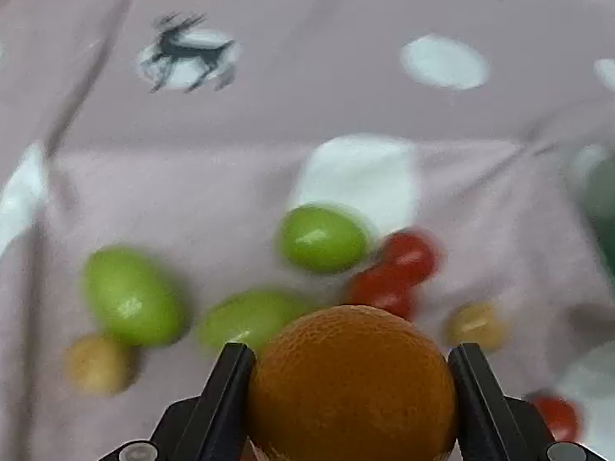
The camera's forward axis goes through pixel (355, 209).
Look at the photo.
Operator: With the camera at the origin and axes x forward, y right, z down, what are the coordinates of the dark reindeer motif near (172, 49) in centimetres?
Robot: (35.3, -13.3, -12.6)
